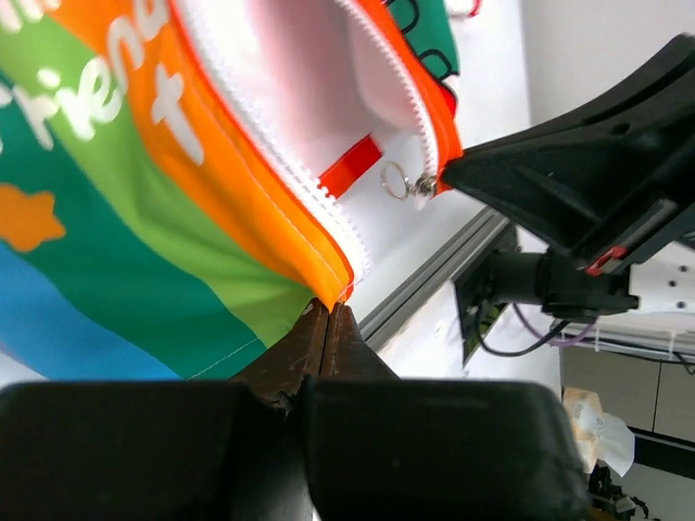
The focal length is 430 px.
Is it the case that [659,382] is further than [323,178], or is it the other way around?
[659,382]

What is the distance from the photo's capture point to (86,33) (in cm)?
15.1

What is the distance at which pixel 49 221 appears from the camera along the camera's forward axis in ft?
0.510

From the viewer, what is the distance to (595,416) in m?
0.878

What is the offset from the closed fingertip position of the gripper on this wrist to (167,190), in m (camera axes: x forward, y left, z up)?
(0.010, 0.061, 0.044)

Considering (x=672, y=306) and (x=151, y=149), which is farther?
(x=672, y=306)

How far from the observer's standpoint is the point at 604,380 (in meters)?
3.397

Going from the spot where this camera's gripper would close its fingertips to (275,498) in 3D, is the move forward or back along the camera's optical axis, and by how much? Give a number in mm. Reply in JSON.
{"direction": "back", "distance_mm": 89}

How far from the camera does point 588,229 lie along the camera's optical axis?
0.707 ft

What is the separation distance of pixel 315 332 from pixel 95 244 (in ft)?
0.349

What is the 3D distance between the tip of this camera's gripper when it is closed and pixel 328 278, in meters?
0.022

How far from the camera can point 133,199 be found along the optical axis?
164mm

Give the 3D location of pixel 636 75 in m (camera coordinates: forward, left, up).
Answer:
(0.198, -0.136, 0.089)

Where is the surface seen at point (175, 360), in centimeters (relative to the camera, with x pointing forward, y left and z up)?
(18.6, 7.5, -4.2)

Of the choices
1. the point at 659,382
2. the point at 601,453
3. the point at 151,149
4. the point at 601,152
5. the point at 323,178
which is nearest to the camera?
the point at 151,149

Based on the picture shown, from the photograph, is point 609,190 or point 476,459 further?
point 609,190

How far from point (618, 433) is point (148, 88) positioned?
1025 mm

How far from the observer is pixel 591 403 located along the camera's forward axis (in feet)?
2.931

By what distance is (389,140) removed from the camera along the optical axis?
34.7 cm

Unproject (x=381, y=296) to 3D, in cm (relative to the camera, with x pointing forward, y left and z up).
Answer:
(36.5, -2.9, -2.8)

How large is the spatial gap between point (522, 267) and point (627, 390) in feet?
11.653

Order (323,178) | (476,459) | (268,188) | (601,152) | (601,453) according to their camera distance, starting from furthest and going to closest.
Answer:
(601,453), (323,178), (601,152), (268,188), (476,459)

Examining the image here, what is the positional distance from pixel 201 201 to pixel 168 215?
1.9 cm

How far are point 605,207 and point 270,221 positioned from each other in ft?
0.555

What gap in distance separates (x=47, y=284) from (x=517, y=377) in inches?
25.83

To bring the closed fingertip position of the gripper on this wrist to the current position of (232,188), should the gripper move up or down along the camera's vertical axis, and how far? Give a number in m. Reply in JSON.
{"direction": "up", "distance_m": 0.042}

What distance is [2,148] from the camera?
14.3 centimetres
